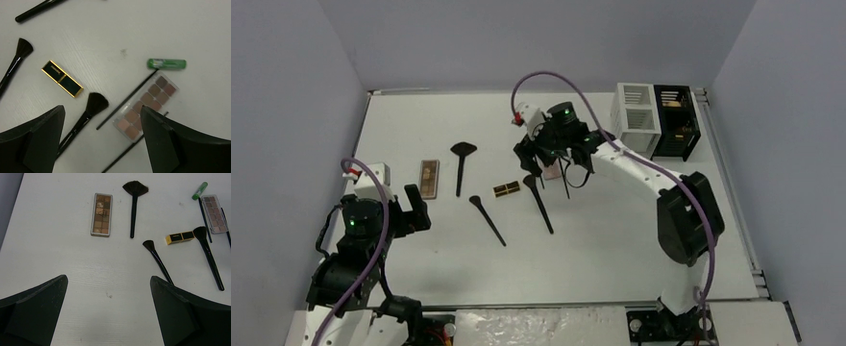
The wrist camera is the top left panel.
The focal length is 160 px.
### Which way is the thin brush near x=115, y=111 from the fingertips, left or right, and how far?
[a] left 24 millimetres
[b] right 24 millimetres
b

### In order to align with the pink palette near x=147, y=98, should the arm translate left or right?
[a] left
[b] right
b

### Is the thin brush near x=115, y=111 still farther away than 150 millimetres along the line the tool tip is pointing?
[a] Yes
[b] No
b

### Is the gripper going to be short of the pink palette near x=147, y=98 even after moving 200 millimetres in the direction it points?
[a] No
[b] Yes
a

